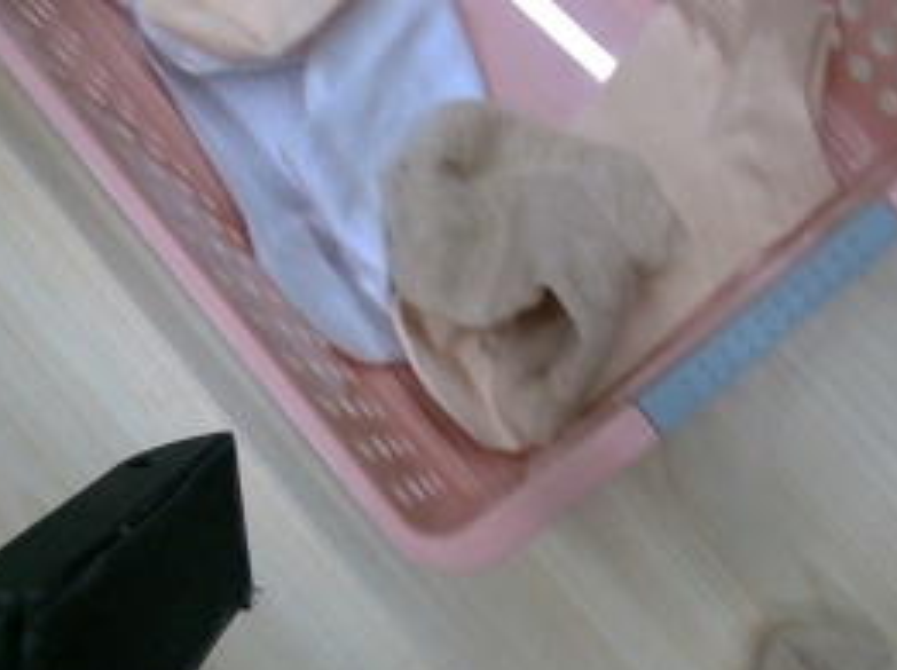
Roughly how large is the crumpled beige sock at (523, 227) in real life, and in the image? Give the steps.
True span ≈ 9.9 cm
Edge pixels: (427, 385), (578, 139)
Span in pixels = √((578 − 427)² + (385 − 139)²) = 289 px
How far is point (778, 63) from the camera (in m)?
0.244
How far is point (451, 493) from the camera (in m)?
0.231
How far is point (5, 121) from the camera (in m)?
0.270
